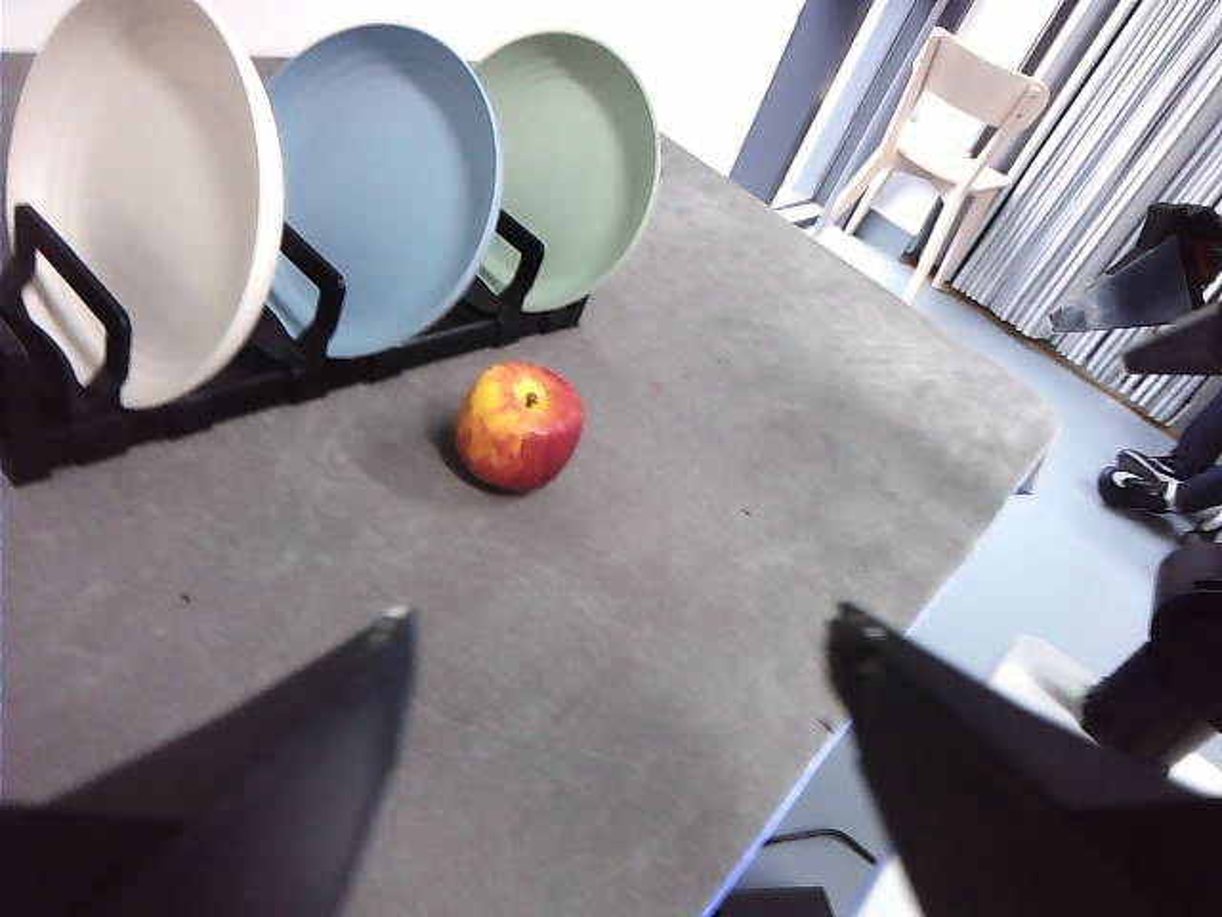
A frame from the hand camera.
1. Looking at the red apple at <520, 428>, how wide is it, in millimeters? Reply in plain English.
Measured across, the red apple at <520, 428> comes to 69 millimeters.
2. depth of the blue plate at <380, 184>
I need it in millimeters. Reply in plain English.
Along the camera's viewing axis, the blue plate at <380, 184> is 533 millimeters out.
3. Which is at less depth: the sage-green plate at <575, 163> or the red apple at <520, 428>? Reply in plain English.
Of the red apple at <520, 428> and the sage-green plate at <575, 163>, the one nearer the lens is the red apple.
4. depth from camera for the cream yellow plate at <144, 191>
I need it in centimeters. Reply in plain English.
The cream yellow plate at <144, 191> has a depth from the camera of 45.9 centimeters.
